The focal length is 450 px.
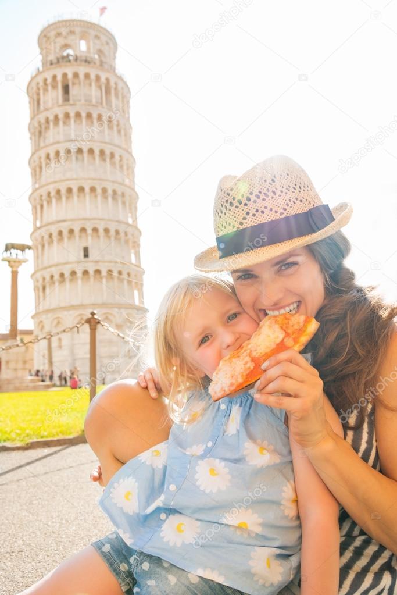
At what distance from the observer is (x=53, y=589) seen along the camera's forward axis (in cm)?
128

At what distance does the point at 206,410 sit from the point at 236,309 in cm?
37

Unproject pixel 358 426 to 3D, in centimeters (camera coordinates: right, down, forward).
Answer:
(46, 37, 130)

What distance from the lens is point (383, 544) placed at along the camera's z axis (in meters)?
1.22

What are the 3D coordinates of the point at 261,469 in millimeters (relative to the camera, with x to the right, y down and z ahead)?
(180, 493, 1303)

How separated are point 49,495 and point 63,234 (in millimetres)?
34715

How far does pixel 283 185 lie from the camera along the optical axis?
1580 millimetres

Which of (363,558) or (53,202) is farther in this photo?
(53,202)

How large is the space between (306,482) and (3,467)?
3703mm

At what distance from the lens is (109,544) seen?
1396 mm

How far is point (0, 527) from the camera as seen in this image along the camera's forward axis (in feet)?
8.34

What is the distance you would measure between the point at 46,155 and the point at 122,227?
28.9ft

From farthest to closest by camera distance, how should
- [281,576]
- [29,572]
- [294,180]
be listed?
[29,572] → [294,180] → [281,576]

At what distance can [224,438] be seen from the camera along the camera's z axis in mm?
1412

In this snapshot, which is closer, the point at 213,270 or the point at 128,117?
the point at 213,270

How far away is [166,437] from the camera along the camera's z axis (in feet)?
5.88

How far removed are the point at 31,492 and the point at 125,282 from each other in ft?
112

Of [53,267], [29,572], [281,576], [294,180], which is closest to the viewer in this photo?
[281,576]

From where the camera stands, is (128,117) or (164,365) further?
(128,117)

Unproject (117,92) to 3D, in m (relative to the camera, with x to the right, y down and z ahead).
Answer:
(-7.05, -17.78, 39.38)

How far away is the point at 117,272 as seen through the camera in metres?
36.2

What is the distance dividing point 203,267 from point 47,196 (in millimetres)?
38228

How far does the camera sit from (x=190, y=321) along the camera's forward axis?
1.60 meters
